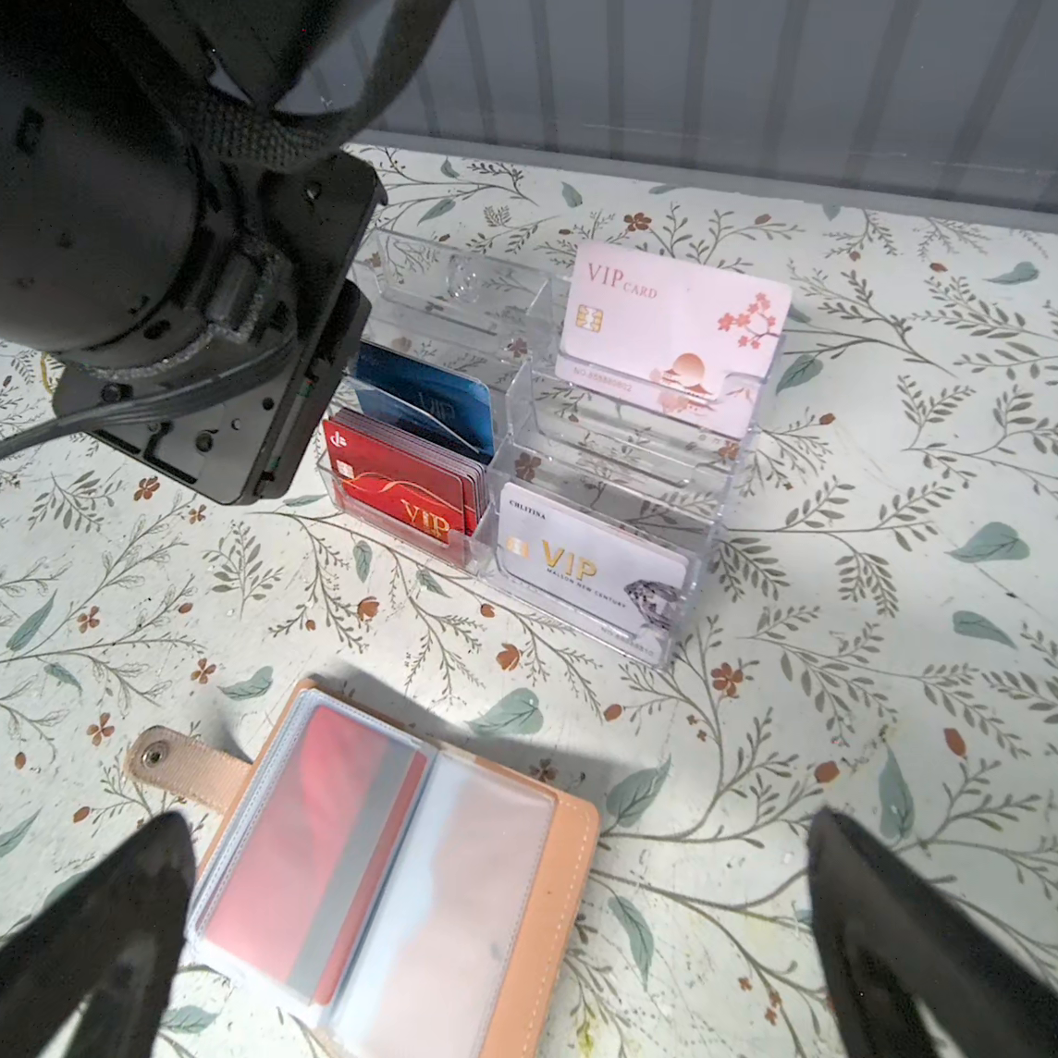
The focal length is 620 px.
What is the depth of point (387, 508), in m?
0.314
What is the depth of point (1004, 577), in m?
0.270
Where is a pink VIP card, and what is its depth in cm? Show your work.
Position in the image: (676, 338)
Edges: (565, 315), (771, 364)
Span in pixels = √((771 − 565)² + (364 − 315)²) = 212 px
Real span ≈ 8.7 cm
Distance = focal length × real span ÷ span in pixels = 620 × 8.7 ÷ 212 = 25.4 cm
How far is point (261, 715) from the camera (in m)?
0.300
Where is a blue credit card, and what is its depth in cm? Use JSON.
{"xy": [426, 402], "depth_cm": 29.3}
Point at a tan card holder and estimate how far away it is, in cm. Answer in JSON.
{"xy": [551, 874], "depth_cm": 21.8}
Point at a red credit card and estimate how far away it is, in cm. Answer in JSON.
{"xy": [320, 855], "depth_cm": 24.2}
